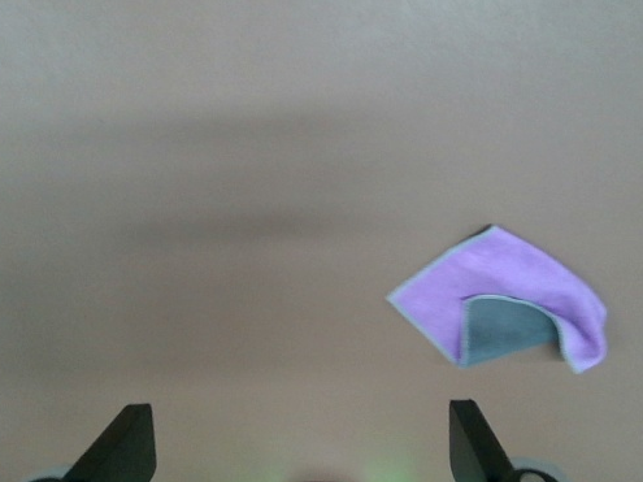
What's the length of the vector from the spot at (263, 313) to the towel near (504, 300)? Approximately 29.2 cm
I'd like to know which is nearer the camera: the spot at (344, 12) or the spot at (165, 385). The spot at (344, 12)
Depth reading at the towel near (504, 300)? Approximately 59.2 cm
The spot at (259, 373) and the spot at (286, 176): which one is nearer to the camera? The spot at (286, 176)
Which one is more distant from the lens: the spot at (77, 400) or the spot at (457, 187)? The spot at (77, 400)
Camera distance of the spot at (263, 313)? Approximately 62.6 cm
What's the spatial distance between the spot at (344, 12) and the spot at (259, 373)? Approximately 44.5 cm
